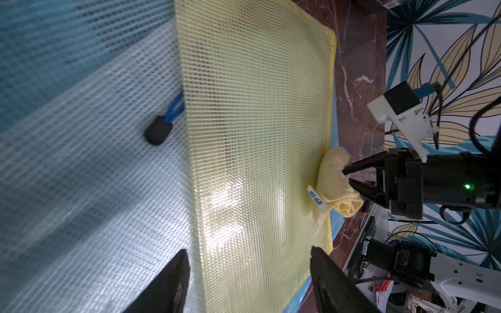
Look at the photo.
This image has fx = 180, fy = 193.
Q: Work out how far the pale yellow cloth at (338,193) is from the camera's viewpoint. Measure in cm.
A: 22.4 cm
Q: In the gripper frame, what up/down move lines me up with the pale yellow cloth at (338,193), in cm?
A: 5.4 cm down
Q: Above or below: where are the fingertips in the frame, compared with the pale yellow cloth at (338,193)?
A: below
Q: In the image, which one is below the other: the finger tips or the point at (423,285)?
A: the point at (423,285)
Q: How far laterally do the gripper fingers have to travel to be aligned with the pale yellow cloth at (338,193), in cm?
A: 11.3 cm right
